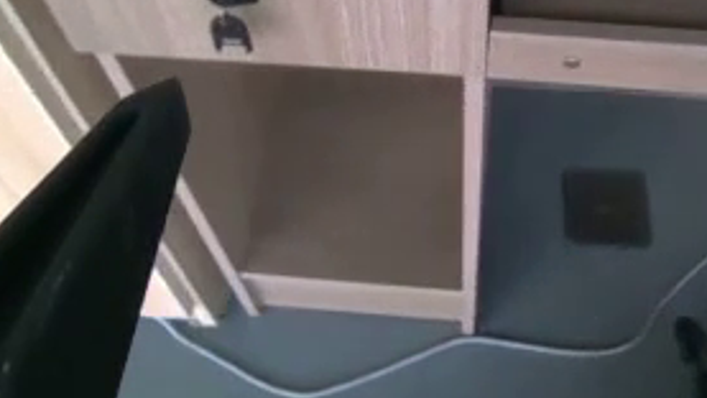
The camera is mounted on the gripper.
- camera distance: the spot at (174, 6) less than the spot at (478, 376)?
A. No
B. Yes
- B. Yes
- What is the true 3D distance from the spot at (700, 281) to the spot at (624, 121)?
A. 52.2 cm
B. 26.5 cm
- B. 26.5 cm
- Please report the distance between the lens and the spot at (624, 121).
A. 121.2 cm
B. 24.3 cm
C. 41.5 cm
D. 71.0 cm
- A. 121.2 cm
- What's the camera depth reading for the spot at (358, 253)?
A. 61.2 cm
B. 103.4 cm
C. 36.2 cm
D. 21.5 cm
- B. 103.4 cm
